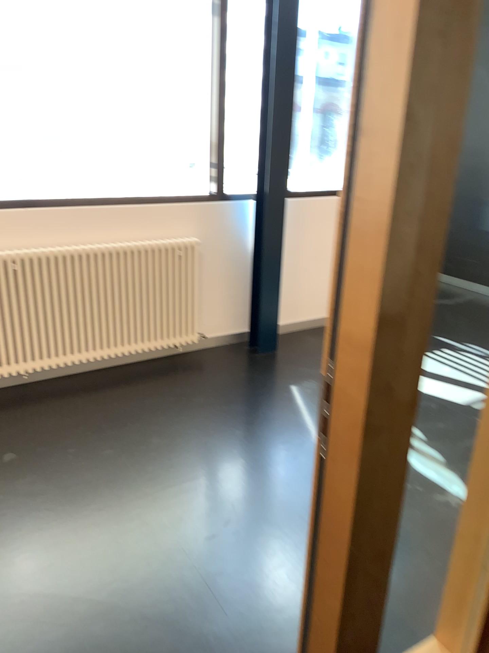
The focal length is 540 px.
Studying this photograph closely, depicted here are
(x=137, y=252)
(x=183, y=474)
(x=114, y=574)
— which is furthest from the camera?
(x=137, y=252)

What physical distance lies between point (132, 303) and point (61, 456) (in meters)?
1.20

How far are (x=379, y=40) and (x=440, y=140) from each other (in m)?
0.17

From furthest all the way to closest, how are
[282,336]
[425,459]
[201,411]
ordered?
[282,336] → [201,411] → [425,459]

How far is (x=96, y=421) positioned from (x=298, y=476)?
1153 millimetres

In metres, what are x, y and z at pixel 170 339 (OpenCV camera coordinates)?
(-0.51, 0.14, 3.78)

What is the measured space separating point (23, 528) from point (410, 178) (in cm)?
204

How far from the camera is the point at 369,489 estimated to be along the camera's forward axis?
1047 millimetres

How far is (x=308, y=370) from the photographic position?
12.2 ft

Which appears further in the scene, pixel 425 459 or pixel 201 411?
pixel 201 411

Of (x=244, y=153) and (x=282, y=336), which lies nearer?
(x=244, y=153)

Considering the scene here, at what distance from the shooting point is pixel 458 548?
155 centimetres

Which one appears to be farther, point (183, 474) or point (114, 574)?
point (183, 474)

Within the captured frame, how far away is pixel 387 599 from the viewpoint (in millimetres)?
1787

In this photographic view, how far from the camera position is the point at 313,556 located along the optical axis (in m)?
1.18

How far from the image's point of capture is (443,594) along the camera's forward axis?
1.60m

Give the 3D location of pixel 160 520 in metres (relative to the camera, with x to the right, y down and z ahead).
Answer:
(-0.34, 0.83, 2.24)

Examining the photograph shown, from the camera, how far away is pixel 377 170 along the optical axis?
0.86 m

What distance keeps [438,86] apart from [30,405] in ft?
9.46

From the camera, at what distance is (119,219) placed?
3.43 m

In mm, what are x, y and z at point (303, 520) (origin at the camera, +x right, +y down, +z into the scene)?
(249, 840, 2273)

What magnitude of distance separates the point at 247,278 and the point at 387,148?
3.12 meters

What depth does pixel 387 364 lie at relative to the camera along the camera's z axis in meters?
0.94
